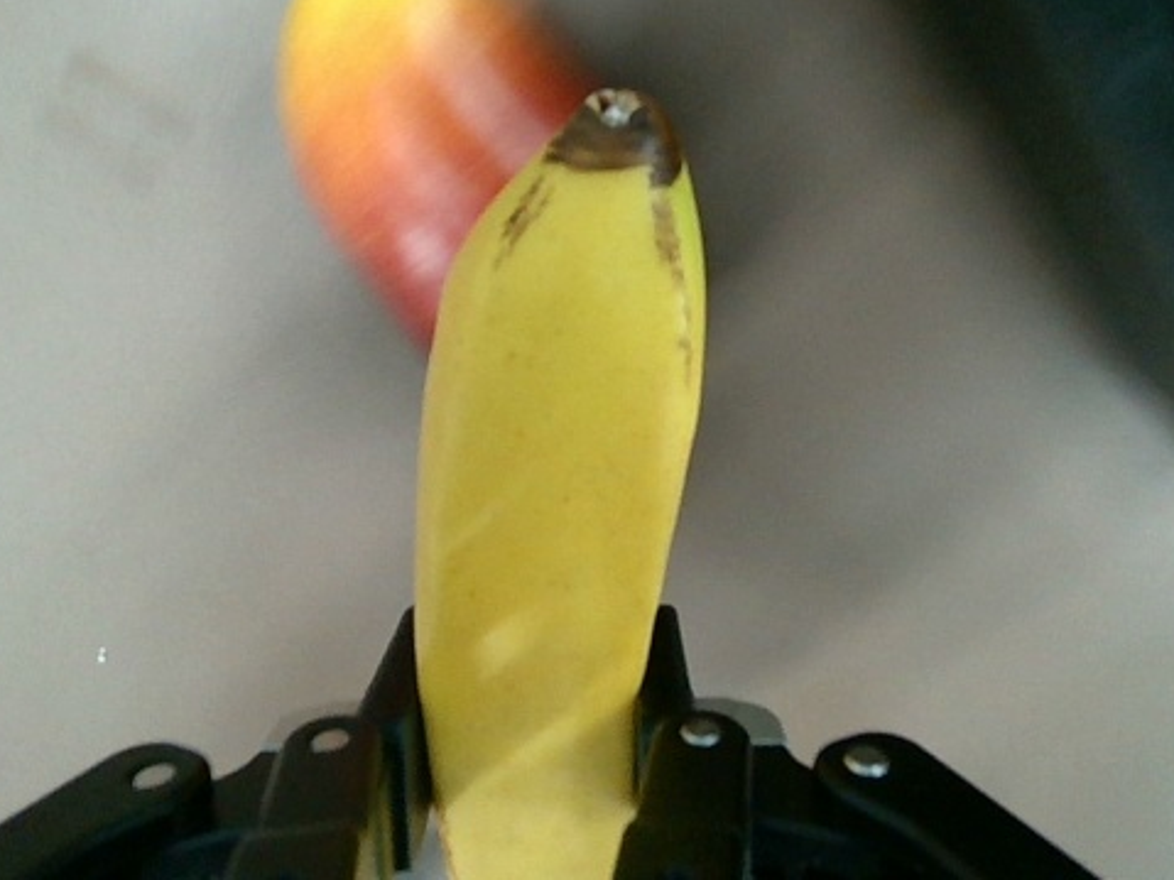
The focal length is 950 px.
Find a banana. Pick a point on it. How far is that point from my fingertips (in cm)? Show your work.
Where the fingertips would meet: pixel (541, 661), depth ≈ 16.4 cm
Banana: pixel (562, 388), depth ≈ 11.6 cm
Ahead = object depth - fingertip depth = 11.6 - 16.4 = -4.8 cm
Right of the fingertips ≈ 0.6 cm
Down from the fingertips ≈ -5.2 cm
Total distance = √(ahead² + right² + down²) = √((-4.8)² + 0.6² + (-5.2)²) = 7.1 cm
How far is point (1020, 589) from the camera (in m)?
0.322
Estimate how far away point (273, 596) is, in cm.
28.5
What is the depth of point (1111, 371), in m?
0.290
